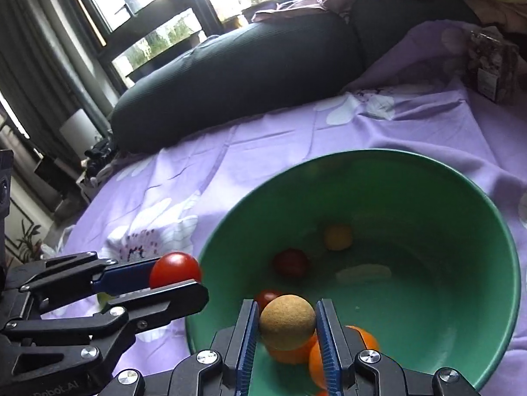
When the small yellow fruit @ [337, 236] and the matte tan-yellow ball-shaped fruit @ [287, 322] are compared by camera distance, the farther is the small yellow fruit.
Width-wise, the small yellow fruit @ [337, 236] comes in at 26mm.
